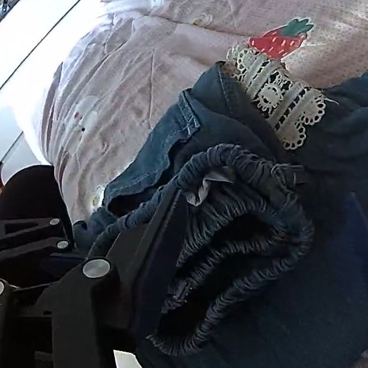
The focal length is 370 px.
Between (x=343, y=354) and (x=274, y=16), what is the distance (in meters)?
0.31

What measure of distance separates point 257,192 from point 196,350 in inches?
4.04

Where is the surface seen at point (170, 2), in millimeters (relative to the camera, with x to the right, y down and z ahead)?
(-27, -258, 491)

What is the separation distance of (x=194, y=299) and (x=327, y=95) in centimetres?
13.7

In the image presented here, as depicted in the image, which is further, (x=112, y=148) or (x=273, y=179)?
(x=112, y=148)

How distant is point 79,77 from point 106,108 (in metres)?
0.15

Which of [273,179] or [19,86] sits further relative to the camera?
[19,86]

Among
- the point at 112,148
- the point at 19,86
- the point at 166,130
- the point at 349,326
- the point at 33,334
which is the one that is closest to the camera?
the point at 33,334

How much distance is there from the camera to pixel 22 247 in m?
0.22

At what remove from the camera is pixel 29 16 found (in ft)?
4.45

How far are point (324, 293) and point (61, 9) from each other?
62.37 inches

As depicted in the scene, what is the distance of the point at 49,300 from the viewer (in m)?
0.08

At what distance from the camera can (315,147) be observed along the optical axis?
192 millimetres

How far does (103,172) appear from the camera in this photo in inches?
14.74

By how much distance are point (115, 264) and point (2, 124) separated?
1591 mm

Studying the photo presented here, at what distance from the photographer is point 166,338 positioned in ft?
0.59

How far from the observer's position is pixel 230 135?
0.621 ft

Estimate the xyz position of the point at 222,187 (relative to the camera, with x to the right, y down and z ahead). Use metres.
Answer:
(0.016, 0.001, 0.152)

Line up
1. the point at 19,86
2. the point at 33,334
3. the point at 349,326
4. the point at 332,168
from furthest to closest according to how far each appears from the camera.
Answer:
the point at 19,86 → the point at 332,168 → the point at 349,326 → the point at 33,334

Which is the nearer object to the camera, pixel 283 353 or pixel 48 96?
pixel 283 353

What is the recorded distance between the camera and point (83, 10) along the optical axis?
1429 millimetres

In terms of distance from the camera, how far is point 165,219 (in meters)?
0.11

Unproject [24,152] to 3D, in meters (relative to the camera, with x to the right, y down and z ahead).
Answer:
(-0.717, -0.106, 1.547)
